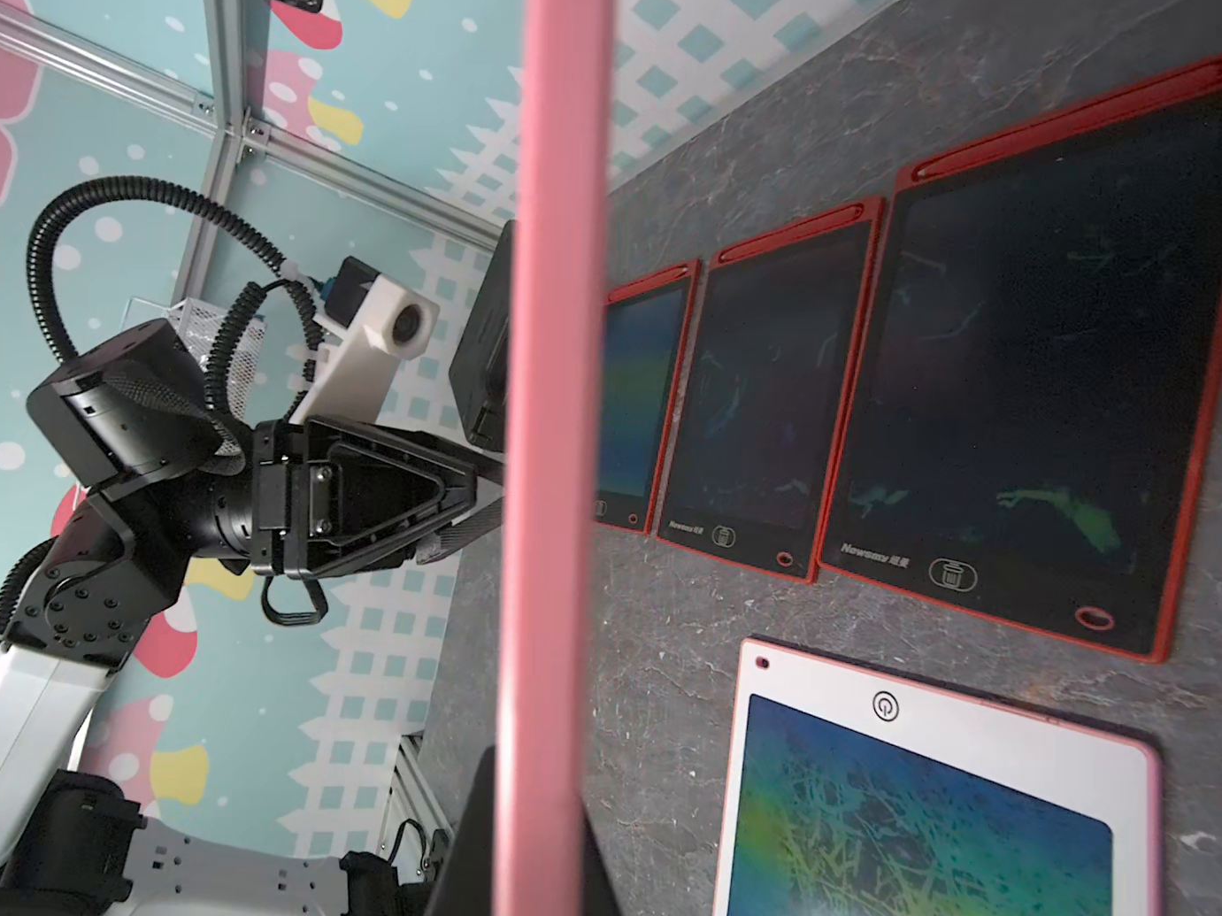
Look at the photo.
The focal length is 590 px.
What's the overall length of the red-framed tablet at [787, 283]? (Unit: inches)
8.8
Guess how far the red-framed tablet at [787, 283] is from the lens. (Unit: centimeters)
40.8
